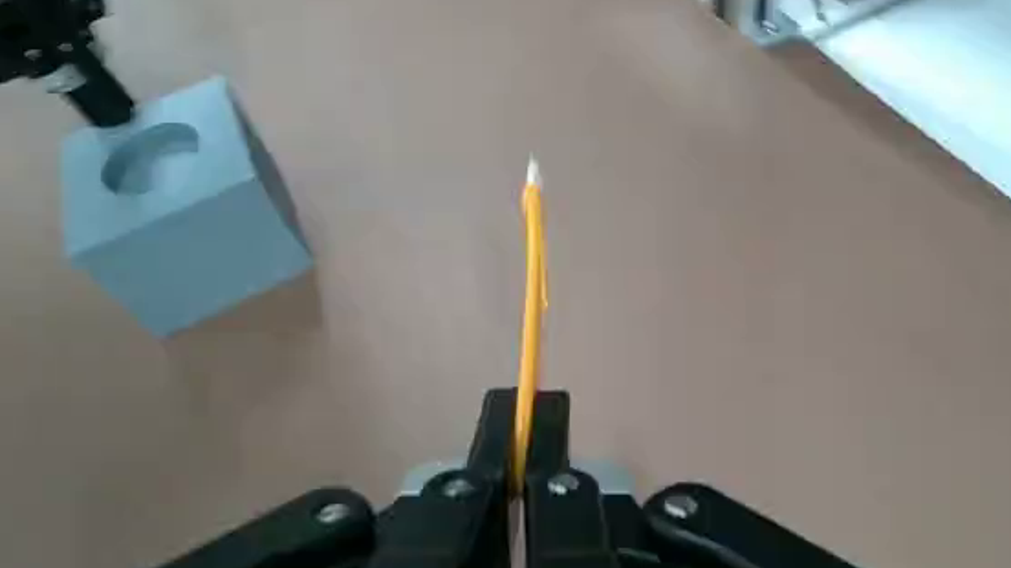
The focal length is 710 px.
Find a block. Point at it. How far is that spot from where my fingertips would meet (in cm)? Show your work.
Where the fingertips would meet: pixel (533, 432), depth ~ 15.6 cm
Block: pixel (176, 207), depth ~ 32.7 cm
Forward = object depth - fingertip depth = 32.7 - 15.6 = 17.1 cm
Right of the fingertips ~ -17.5 cm
Down from the fingertips ~ -4.4 cm
Distance = sqrt(forward**2 + right**2 + down**2) = sqrt(17.1**2 + (-17.5)**2 + (-4.4)**2) = 24.9 cm
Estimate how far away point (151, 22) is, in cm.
58.1
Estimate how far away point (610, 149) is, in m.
0.43
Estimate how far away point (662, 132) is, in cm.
43.8
